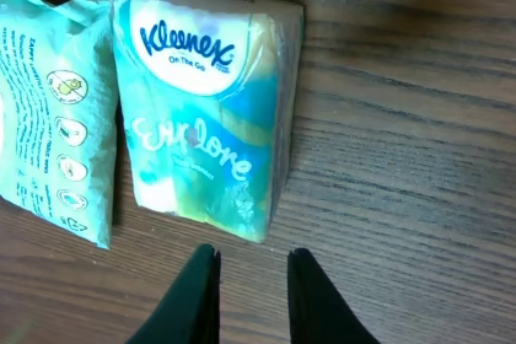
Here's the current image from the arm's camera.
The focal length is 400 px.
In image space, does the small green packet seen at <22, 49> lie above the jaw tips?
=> Yes.
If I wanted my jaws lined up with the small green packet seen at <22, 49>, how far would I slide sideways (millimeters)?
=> To be in line with the small green packet seen at <22, 49>, the fingertips should slide 76 mm left.
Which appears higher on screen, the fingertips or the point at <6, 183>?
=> The point at <6, 183> is higher in the picture.
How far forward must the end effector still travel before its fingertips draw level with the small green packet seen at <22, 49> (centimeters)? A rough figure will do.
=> The approach depth from the fingertips to the small green packet seen at <22, 49> is about 5 cm.
